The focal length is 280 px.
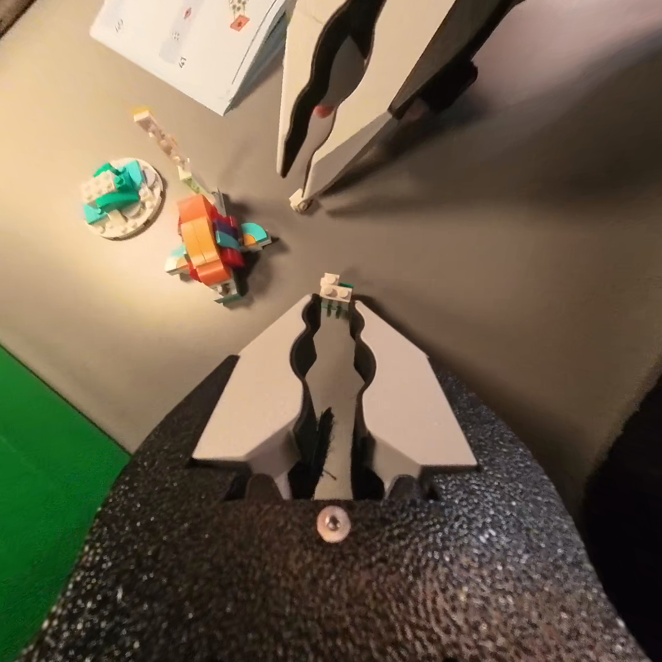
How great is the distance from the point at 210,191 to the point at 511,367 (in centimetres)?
21.2

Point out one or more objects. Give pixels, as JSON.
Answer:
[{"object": "single silver hex screw", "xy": [333, 535]}]

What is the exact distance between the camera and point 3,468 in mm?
111

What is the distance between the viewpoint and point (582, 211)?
157 millimetres

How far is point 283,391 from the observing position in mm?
82

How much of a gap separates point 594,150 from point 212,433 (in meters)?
0.243

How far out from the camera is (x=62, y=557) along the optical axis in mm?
94

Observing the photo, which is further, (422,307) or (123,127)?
(123,127)

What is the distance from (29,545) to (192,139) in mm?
244

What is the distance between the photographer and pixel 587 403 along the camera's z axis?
0.140 m

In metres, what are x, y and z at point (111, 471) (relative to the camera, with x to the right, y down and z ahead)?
(-0.116, 0.074, 0.147)

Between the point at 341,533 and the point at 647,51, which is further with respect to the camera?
the point at 647,51

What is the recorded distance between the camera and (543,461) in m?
0.138

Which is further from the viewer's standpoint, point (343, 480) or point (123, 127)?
point (123, 127)

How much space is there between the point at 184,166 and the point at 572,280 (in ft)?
0.755

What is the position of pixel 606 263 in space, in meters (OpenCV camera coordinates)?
(0.149, -0.037, 0.150)

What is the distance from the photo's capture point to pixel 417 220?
0.171 m

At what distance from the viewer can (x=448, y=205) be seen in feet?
0.556
